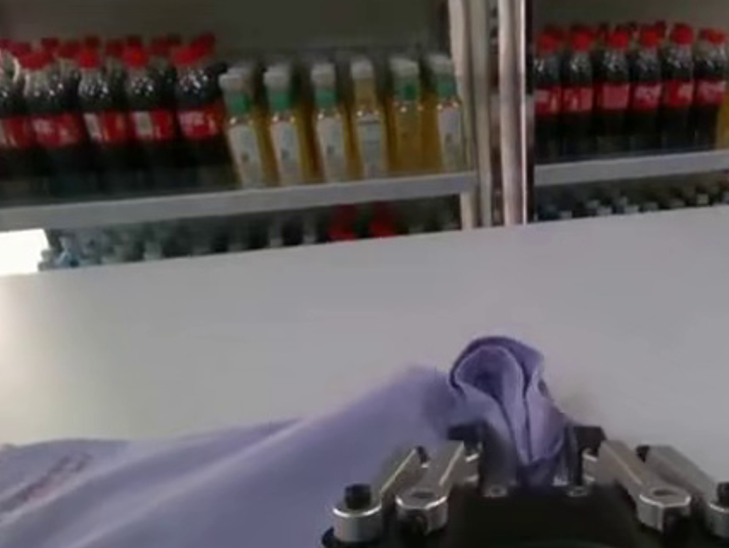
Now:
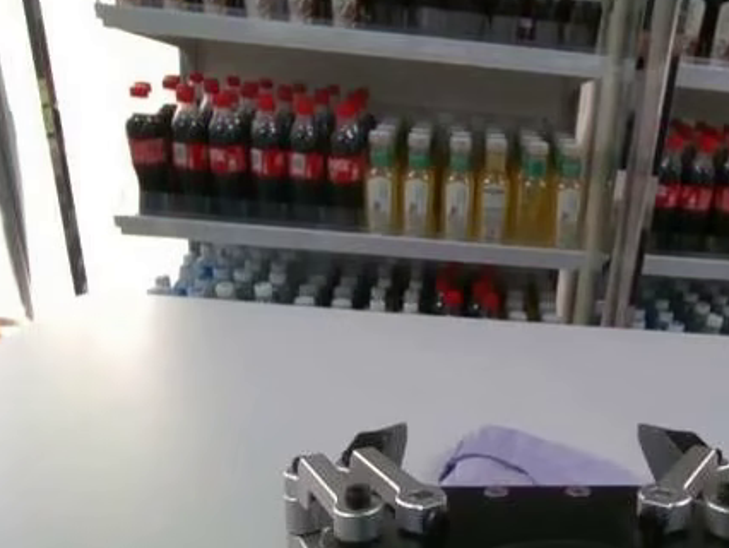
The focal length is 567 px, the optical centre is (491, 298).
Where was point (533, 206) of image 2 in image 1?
[414, 132]
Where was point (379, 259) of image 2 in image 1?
[261, 216]
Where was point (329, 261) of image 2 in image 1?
[212, 231]
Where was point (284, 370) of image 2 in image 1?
[122, 327]
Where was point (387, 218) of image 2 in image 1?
[259, 169]
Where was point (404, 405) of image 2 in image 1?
[263, 336]
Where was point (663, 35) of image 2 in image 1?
out of view
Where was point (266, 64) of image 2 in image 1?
[87, 19]
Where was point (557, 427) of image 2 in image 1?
[432, 328]
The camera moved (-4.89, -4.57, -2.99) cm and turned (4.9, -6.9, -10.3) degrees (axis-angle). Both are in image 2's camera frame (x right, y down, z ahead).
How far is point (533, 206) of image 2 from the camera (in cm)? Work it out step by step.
In image 1: (414, 132)
Lens distortion: small
With the camera's turn undone = (414, 132) rotated by (-4.9, 6.9, 10.3) degrees = (509, 179)
Parallax in y = 179 − 206 = -27 px
Pixels from centre = 179 − 298 = -119 px
Depth = (focal length × move down − pixels from centre × move ahead) / parallax = (567 × (-4.57) − (-119) × (-2.99)) / (-27) = (-2591.19 − 355.81) / (-27) = -2947 / (-27) = 109.1 cm
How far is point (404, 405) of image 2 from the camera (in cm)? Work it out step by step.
In image 1: (263, 336)
Lens distortion: small
With the camera's turn undone = (263, 336) rotated by (-4.9, 6.9, 10.3) degrees = (330, 348)
Parallax in x = 330 − 404 = -74 px
Pixels from centre = 330 − 491 = -161 px
Depth = (focal length × move right − pixels from centre × move ahead) / parallax = (567 × (-4.89) − (-161) × (-2.99)) / (-74) = (-2772.63 − 481.39) / (-74) = -3254.02 / (-74) = 44.0 cm
